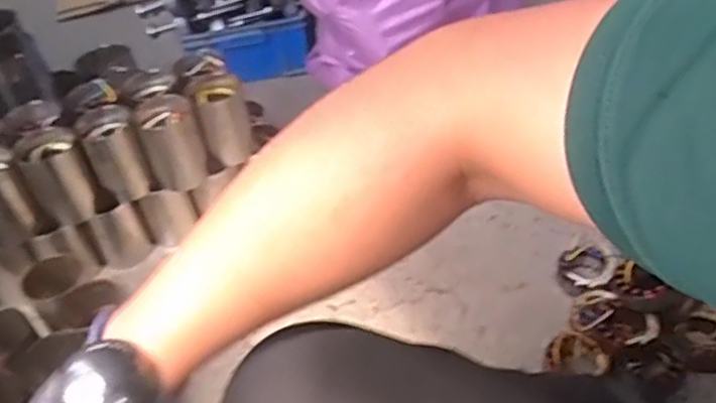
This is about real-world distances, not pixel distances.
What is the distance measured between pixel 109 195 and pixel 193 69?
26.7 cm

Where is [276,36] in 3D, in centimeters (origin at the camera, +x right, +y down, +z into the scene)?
(-18.4, -37.4, 153.0)

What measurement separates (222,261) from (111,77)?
1.199 m

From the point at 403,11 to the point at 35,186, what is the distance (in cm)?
69.9

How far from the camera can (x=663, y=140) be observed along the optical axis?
22.3 cm

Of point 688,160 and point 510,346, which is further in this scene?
point 510,346

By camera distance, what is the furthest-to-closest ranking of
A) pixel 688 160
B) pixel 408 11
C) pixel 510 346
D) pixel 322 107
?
pixel 408 11, pixel 510 346, pixel 322 107, pixel 688 160

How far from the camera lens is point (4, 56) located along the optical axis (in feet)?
3.778

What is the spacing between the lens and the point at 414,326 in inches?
40.14

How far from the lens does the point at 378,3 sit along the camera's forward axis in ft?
4.076

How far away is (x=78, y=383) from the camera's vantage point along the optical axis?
0.196 metres

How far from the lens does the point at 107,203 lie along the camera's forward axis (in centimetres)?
110.5

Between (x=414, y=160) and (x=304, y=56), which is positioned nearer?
(x=414, y=160)

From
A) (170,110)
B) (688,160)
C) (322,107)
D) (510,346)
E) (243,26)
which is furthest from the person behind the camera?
(243,26)

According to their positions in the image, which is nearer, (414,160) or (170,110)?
(414,160)

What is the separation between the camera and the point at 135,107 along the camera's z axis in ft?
3.574

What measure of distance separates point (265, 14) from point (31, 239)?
0.711 meters

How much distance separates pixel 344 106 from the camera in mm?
331

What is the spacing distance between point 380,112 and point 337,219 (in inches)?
2.17

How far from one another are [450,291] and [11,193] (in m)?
0.694

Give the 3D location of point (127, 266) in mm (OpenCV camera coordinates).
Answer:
(-400, 113, 1172)

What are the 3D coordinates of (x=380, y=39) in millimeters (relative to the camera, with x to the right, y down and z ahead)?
(43, -306, 1275)

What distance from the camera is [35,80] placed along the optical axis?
1189mm
